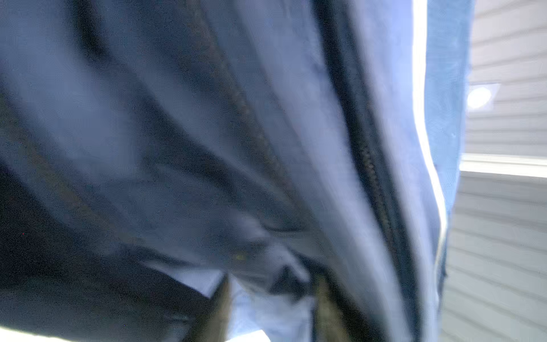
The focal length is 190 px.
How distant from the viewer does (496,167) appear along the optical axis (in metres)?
0.60

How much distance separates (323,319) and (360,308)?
0.01 meters

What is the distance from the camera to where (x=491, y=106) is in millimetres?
483

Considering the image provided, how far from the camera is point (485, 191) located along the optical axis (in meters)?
0.61

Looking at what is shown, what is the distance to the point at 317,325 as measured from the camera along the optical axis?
0.230 feet

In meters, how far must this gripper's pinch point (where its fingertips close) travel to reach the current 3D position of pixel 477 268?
0.77

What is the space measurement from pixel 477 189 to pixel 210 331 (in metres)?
0.89

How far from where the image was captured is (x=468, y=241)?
0.58m

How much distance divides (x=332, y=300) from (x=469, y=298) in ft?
2.46

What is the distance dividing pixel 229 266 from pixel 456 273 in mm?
778

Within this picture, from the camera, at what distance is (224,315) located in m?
0.08

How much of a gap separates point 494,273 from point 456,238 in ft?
0.35

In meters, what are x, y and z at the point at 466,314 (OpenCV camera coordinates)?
(0.524, 0.365, 0.518)

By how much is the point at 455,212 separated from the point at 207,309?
850 mm

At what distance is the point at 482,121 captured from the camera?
0.52 meters

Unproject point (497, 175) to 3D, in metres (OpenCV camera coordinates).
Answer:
(0.719, 0.015, 0.612)

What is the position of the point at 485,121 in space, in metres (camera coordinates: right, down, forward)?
(0.579, -0.126, 0.520)

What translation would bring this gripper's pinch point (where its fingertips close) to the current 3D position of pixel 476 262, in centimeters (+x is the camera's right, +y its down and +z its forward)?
(58.7, 19.8, 45.6)

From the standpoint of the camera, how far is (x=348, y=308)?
0.213 feet

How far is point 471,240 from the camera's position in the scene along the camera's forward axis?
22.81 inches
